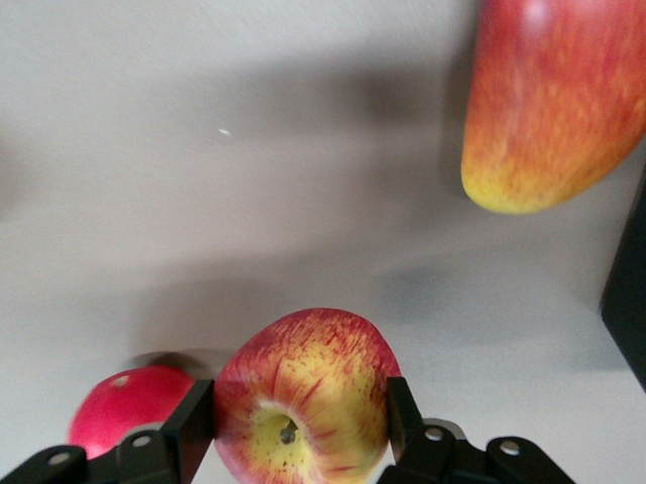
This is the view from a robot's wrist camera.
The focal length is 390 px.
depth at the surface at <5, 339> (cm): 26.6
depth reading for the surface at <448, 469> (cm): 9.9
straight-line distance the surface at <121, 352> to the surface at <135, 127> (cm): 16.0
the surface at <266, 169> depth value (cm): 18.9
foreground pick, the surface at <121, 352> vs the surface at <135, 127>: surface at <135, 127>
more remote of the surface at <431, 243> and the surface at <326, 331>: surface at <431, 243>
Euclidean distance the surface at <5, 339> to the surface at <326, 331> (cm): 25.3
